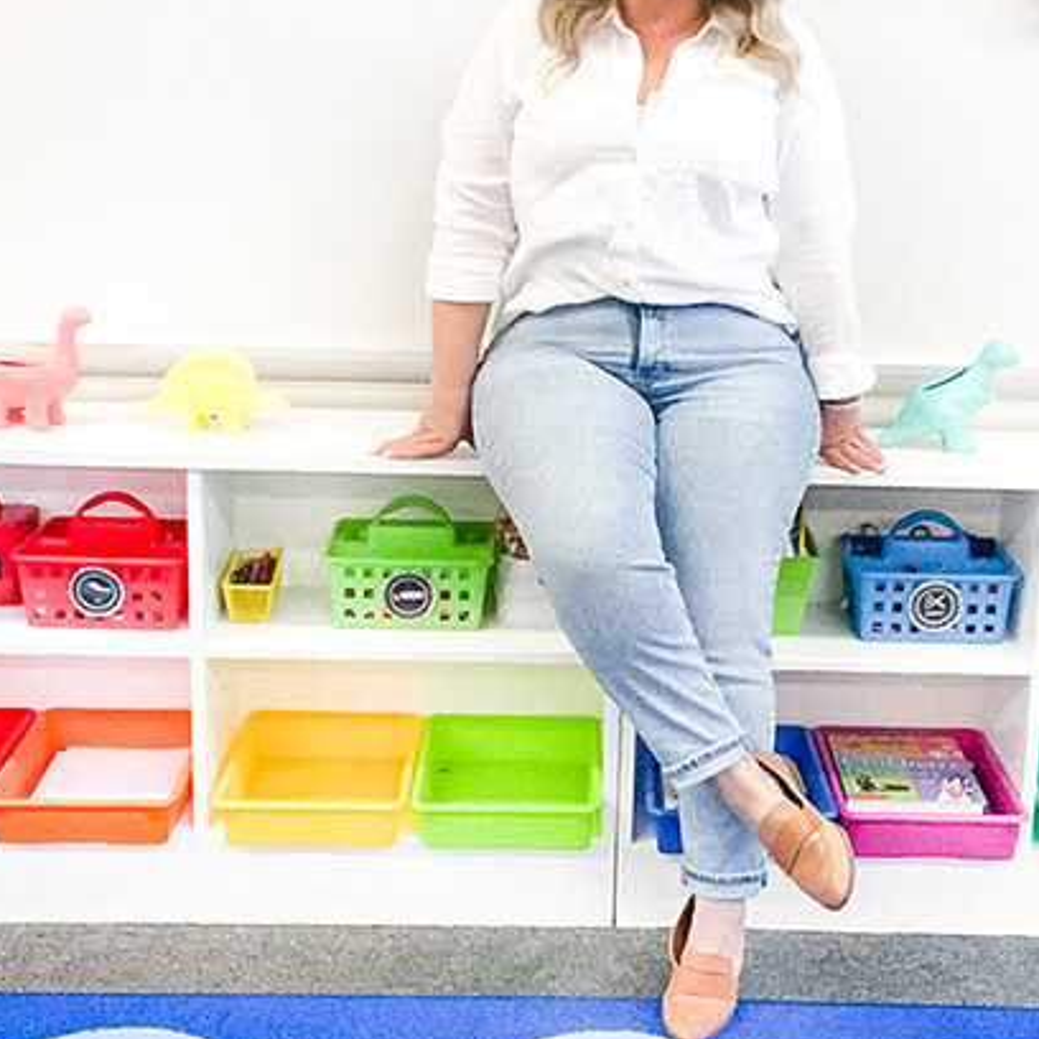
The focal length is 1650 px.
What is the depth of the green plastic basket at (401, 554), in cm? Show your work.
Edges: (324, 557), (499, 557)
Physical span ~ 22.8 cm
Span in the image = 499 - 324 = 175 px
Depth = focal length * physical span / span in the image = 1650 * 22.8 / 175 = 215.0 cm
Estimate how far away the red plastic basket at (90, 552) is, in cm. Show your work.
Edges: (15, 561), (187, 561)
Physical span ~ 22.4 cm
Span in the image = 187 - 15 = 172 px
Depth = focal length * physical span / span in the image = 1650 * 22.4 / 172 = 214.9 cm
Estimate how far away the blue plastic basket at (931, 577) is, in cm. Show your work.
Edges: (841, 577), (1022, 577)
Physical span ~ 23.9 cm
Span in the image = 1022 - 841 = 181 px
Depth = focal length * physical span / span in the image = 1650 * 23.9 / 181 = 217.9 cm
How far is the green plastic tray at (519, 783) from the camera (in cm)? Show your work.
Edges: (414, 782), (603, 782)
Physical span ~ 27.0 cm
Span in the image = 603 - 414 = 189 px
Depth = focal length * physical span / span in the image = 1650 * 27.0 / 189 = 235.7 cm
